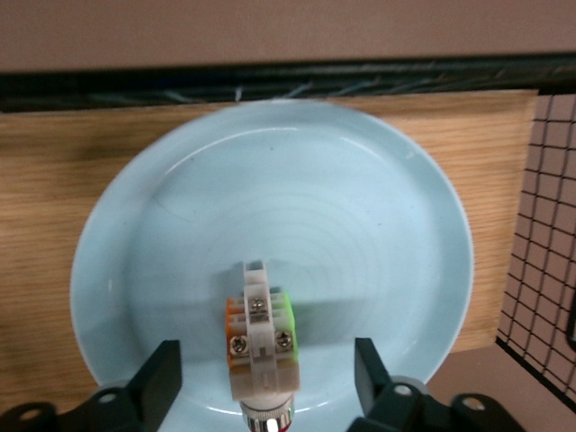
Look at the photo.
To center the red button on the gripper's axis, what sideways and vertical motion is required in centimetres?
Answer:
I'd say 0.2 cm to the left and 1.7 cm up.
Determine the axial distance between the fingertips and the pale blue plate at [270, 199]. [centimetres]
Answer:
0.7 cm from the fingertips.
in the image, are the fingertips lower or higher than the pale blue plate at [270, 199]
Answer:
In the image, the fingertips appear lower than the pale blue plate at [270, 199].
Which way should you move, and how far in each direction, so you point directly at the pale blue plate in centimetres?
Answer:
Shift it 0.1 cm to the right and 7.2 cm up.
